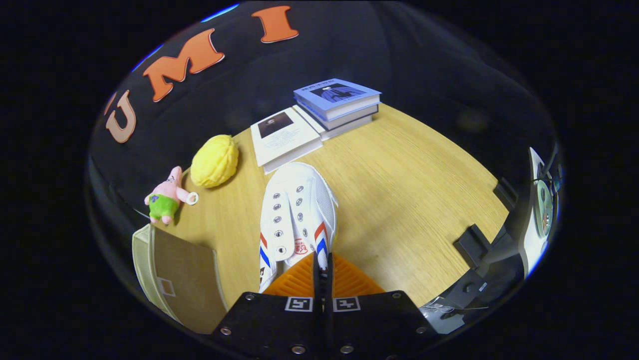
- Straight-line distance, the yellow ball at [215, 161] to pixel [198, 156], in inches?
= 2.5
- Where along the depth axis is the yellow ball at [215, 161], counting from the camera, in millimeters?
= 339
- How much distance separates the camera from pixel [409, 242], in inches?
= 8.6
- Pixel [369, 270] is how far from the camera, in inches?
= 8.2
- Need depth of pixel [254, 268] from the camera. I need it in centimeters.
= 24.4
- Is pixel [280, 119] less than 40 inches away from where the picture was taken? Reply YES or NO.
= YES.
